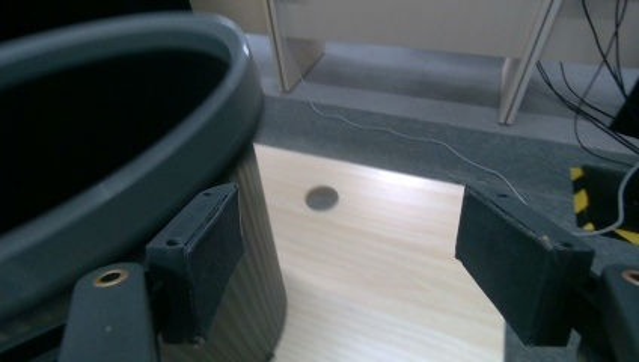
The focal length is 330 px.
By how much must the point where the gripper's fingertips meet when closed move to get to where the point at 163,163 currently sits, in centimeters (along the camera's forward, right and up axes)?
(1.6, -7.0, 1.3)

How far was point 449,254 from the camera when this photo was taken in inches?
15.92

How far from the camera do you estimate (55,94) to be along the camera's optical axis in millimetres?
269

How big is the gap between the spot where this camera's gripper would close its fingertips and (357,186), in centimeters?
38.9

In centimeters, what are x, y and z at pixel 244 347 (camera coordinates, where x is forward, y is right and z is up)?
(27.3, -6.2, -14.0)

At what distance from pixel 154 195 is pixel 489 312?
360 millimetres

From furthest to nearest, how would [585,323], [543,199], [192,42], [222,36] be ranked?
[543,199] > [192,42] > [222,36] > [585,323]

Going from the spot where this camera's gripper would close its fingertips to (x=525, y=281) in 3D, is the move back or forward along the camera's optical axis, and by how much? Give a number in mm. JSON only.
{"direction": "back", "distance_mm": 41}

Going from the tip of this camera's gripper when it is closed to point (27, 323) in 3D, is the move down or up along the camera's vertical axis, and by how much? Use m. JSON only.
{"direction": "down", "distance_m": 0.042}

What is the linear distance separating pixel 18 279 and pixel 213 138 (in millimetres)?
82

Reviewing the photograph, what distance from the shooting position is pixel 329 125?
166.5 cm

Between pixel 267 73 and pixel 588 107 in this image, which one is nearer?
pixel 588 107

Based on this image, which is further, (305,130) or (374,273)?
(305,130)

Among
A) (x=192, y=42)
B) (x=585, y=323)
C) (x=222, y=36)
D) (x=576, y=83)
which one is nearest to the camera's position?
(x=585, y=323)

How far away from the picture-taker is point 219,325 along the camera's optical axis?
8.88 inches

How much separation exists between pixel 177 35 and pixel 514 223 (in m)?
0.257

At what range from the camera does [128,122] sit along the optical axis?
0.298m

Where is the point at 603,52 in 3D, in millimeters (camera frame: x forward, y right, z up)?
(1199, 1047, 475)

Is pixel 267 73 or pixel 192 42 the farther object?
pixel 267 73

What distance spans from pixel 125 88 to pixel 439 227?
0.386 metres

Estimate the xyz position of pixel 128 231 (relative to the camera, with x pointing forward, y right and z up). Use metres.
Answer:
(0.124, -0.073, -0.019)

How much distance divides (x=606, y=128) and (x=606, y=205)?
520 mm

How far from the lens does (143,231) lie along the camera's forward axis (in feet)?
0.420

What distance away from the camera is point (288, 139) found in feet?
5.325

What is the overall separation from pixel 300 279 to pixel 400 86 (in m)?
1.693

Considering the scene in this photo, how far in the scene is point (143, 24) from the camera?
25.5 cm

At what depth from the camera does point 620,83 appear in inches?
47.74
